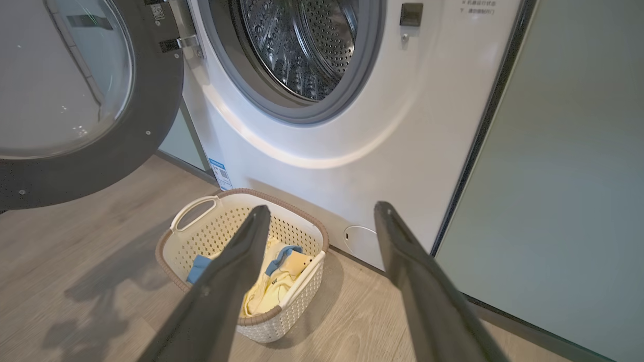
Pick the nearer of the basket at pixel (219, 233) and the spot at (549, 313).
spot at (549, 313)
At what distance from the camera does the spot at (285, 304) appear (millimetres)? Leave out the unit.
357
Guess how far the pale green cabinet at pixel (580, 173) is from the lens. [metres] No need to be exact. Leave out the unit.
0.24
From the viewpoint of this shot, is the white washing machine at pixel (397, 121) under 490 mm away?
Yep.
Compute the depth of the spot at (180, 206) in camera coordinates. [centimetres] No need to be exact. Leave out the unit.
79
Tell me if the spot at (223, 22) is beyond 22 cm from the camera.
Yep.
